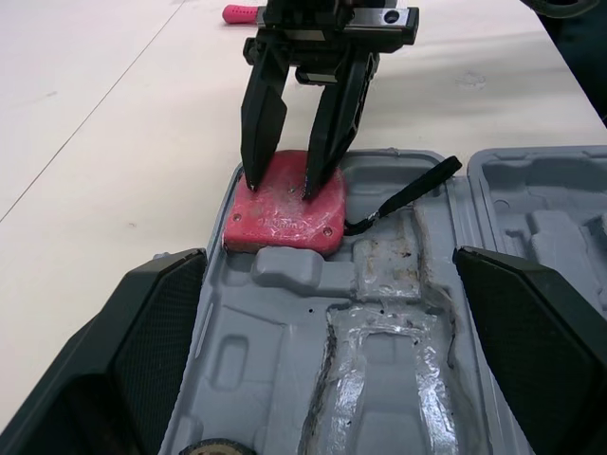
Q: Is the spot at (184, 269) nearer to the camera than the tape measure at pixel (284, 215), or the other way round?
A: spot at (184, 269)
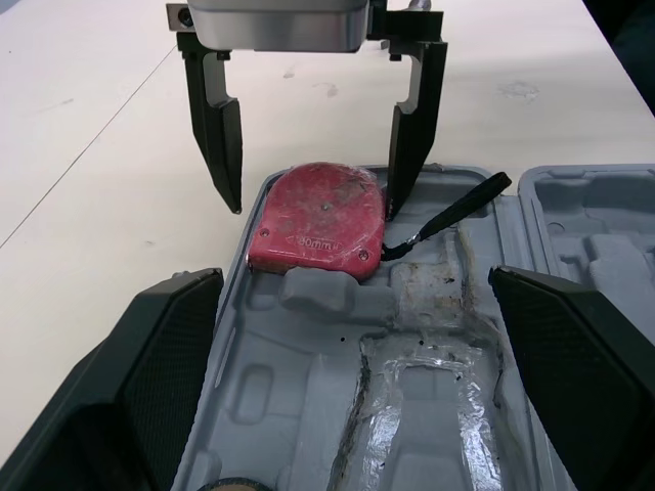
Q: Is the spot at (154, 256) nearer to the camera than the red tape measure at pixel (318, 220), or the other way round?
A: red tape measure at pixel (318, 220)
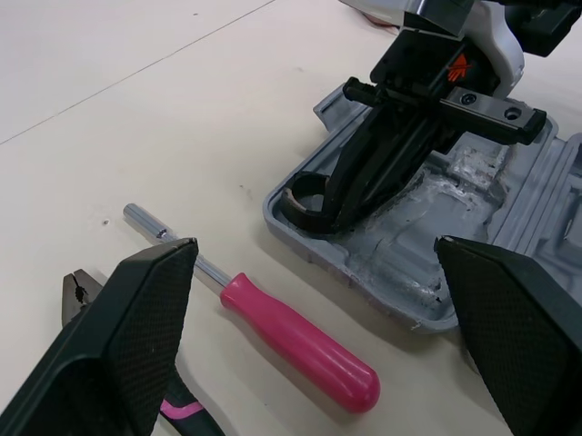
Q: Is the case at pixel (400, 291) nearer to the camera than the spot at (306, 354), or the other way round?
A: spot at (306, 354)
